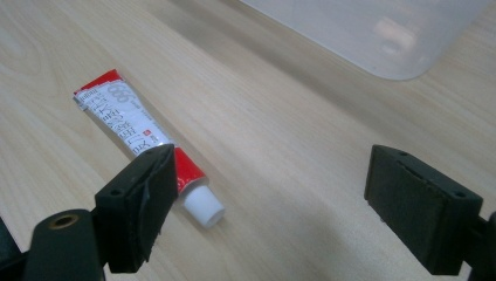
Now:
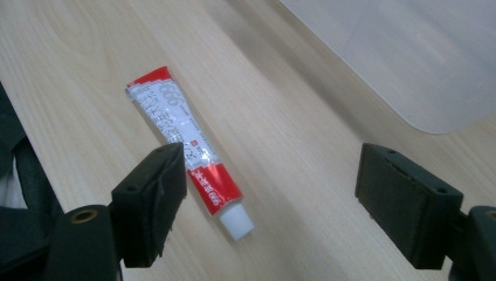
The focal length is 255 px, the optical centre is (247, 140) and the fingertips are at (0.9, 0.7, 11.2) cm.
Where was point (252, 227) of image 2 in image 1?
[221, 208]
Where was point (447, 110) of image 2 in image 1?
[411, 54]
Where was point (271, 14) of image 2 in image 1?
[217, 4]
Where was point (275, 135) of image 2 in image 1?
[237, 113]
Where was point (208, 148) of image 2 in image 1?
[162, 135]
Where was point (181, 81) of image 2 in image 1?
[132, 80]
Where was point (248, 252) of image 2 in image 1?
[226, 242]
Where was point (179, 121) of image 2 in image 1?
[130, 115]
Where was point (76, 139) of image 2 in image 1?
[25, 159]
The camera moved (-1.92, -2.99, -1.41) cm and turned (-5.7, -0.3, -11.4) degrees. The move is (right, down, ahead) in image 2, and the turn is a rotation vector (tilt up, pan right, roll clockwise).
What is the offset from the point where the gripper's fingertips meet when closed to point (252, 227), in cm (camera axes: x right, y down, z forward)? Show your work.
In image 1: (221, 208)
Lens distortion: small
With the camera's turn undone = (221, 208) rotated by (5.7, 0.3, 11.4) degrees = (213, 175)
Parallax in y = 175 - 227 = -52 px
Pixels from centre = 175 - 140 = 35 px
Depth = (focal length * move down - pixels from centre * move ahead) / parallax = (255 * (-2.99) - 35 * (-1.41)) / (-52) = (-762.45 - (-49.35)) / (-52) = -713.1 / (-52) = 13.7 cm
Right of the camera = (x - centre x) * depth / focal length = (252 - 247) * 13.7 / 255 = 0.3 cm
Down from the camera = (y - centre y) * depth / focal length = (227 - 140) * 13.7 / 255 = 4.7 cm
From the fingertips = (right, down, depth) - fingertips = (0.3, 4.7, 13.7) - (0.9, 0.7, 11.2) = (-0.6, 4.0, 2.5) cm
Is that point where the fingertips would close? no
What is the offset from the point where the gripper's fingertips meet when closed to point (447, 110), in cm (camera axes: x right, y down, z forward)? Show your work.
In image 1: (411, 54)
Lens distortion: small
With the camera's turn undone = (411, 54) rotated by (5.7, 0.3, 11.4) degrees = (435, 61)
Parallax in y = 61 - 110 = -49 px
Pixels from centre = 61 - 140 = -79 px
Depth = (focal length * move down - pixels from centre * move ahead) / parallax = (255 * (-2.99) - (-79) * (-1.41)) / (-49) = (-762.45 - 111.39) / (-49) = -873.84 / (-49) = 17.8 cm
Right of the camera = (x - centre x) * depth / focal length = (447 - 247) * 17.8 / 255 = 14.0 cm
Down from the camera = (y - centre y) * depth / focal length = (110 - 140) * 17.8 / 255 = -2.1 cm
From the fingertips = (right, down, depth) - fingertips = (14.0, -2.1, 17.8) - (0.9, 0.7, 11.2) = (13.1, -2.8, 6.6) cm
Is that point where the fingertips would close? no
